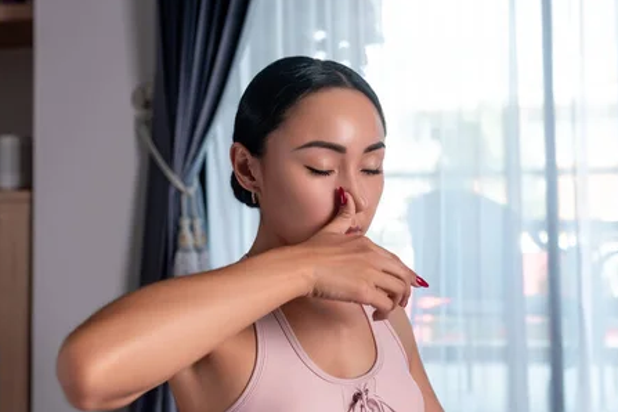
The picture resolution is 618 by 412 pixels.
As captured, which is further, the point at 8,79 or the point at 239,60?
the point at 8,79

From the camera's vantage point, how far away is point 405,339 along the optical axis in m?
1.15

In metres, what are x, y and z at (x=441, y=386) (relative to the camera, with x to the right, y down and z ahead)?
(0.45, 0.61, 2.78)

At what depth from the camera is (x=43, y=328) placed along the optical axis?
310 centimetres

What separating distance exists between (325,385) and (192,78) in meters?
2.14

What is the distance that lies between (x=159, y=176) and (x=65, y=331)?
680mm

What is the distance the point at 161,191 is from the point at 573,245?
147 cm

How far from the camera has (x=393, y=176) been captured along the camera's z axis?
2.83 meters

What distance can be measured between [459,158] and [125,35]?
135 centimetres

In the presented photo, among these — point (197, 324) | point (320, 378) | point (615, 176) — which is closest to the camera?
point (197, 324)

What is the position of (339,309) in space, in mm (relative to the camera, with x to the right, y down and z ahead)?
(38, 128, 1017)

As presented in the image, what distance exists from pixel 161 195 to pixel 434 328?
110cm

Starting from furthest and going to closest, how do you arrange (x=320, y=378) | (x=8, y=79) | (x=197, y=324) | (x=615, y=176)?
(x=8, y=79), (x=615, y=176), (x=320, y=378), (x=197, y=324)

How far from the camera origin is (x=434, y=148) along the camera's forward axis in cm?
281

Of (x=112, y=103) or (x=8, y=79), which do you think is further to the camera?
(x=8, y=79)

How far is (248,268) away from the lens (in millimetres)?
812

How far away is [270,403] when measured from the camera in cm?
89

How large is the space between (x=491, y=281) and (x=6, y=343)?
183cm

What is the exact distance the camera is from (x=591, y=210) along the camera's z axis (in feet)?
8.97

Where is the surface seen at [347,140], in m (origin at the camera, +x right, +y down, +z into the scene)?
(0.05, -0.08, 0.95)

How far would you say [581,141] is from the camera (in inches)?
107

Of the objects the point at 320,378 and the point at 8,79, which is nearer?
the point at 320,378

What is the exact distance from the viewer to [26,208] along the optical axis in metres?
3.16
